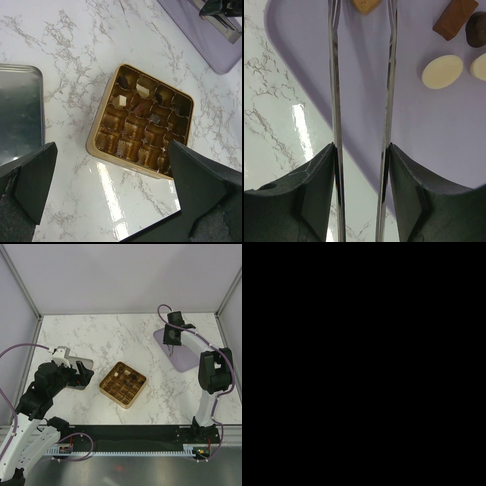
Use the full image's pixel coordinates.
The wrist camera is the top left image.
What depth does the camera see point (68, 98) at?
Approx. 380 mm
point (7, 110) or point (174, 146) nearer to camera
Point (174, 146)
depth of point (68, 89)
Approx. 384 mm
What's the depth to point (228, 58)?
Approx. 588 mm
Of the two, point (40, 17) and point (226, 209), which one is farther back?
Point (40, 17)
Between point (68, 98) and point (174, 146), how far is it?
Approx. 287 mm
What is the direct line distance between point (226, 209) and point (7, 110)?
Approx. 353 mm
